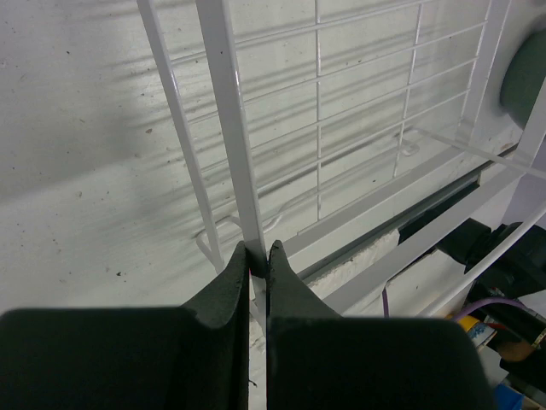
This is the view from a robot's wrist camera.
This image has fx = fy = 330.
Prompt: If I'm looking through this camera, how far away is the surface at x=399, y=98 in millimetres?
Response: It's roughly 309 mm from the lens.

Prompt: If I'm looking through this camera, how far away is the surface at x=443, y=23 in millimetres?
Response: It's roughly 290 mm from the lens.

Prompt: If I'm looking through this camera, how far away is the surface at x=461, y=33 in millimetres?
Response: It's roughly 315 mm from the lens.

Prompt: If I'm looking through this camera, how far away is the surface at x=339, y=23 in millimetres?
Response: It's roughly 220 mm from the lens.

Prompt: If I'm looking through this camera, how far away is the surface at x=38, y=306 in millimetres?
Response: It's roughly 190 mm from the lens.

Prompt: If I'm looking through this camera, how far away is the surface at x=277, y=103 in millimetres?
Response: It's roughly 225 mm from the lens.

